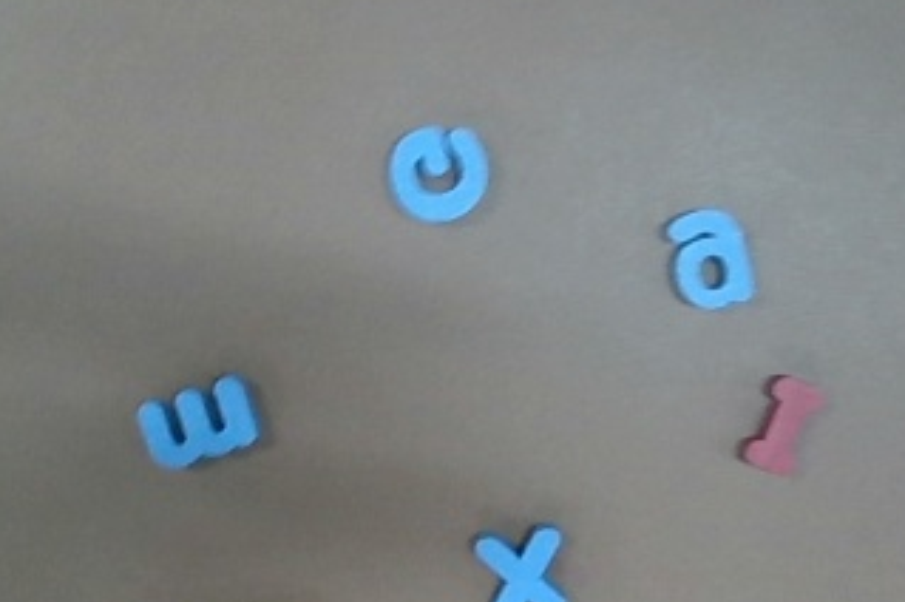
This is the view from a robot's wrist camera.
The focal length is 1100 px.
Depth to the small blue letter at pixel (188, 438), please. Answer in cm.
It's 36.7 centimetres away.
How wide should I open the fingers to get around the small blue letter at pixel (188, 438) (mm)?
Approximately 24 millimetres.
